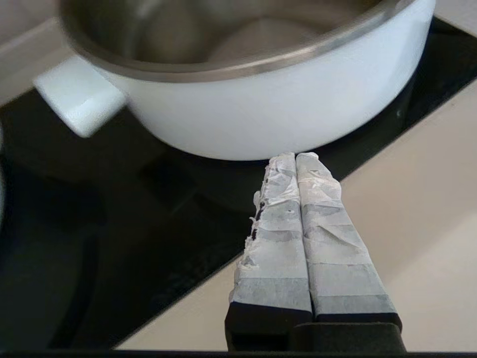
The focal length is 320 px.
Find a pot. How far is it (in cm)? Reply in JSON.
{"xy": [249, 78], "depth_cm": 19.5}
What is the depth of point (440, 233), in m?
0.240
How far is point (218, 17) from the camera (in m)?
0.384
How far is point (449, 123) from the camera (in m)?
0.279
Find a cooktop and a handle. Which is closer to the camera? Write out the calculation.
Cooktop: pixel (125, 225), depth ≈ 28.7 cm
Handle: pixel (85, 100), depth ≈ 23.7 cm
Compare the depths: 23.7 < 28.7
Closer: handle
